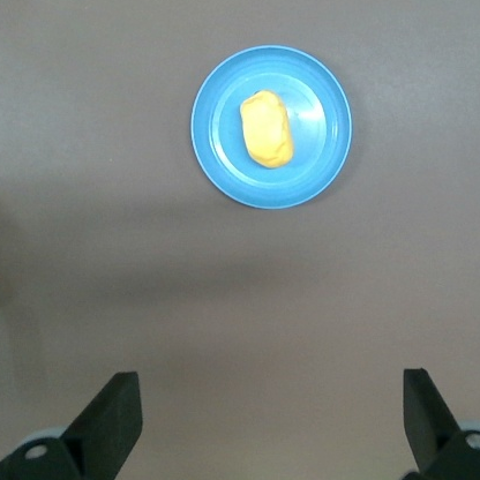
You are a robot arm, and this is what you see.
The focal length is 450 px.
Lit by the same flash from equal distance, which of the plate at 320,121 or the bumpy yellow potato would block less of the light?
the bumpy yellow potato
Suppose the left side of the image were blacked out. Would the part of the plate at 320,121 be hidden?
no
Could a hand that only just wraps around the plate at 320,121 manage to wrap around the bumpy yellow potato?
yes
